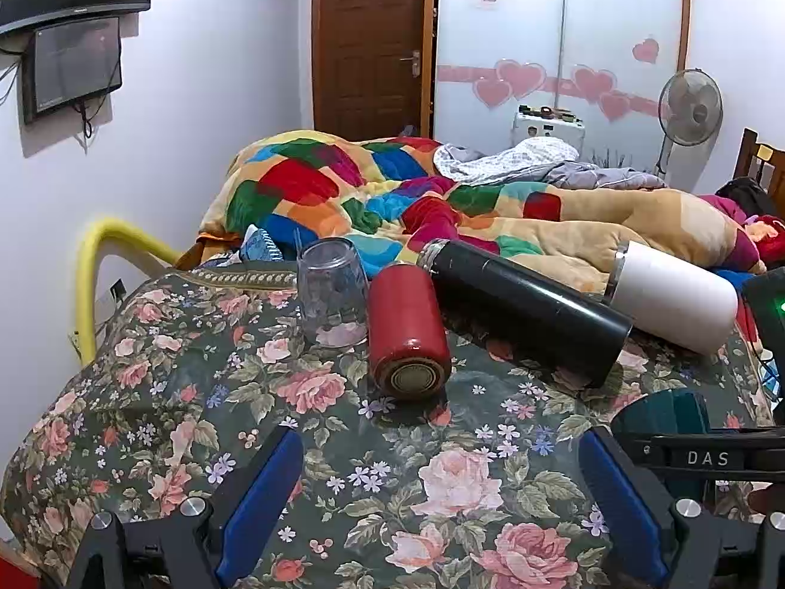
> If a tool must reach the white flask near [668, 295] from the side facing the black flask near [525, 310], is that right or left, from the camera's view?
left
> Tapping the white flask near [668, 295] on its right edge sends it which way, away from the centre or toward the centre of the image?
toward the centre
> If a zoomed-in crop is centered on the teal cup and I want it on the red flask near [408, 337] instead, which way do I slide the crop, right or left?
left
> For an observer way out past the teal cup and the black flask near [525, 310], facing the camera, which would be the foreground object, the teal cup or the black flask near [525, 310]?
the black flask
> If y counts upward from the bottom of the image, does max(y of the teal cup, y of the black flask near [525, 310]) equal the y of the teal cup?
no
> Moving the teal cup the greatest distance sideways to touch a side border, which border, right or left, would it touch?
left
